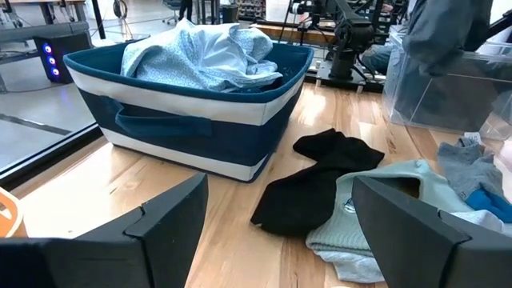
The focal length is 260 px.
For the black garment @ <296, 206> to get to the bin @ <214, 131>, it must be dragged across the image to the left.
Looking at the image, the black garment @ <296, 206> is positioned relative to the bin @ <214, 131> in this vertical direction: down.
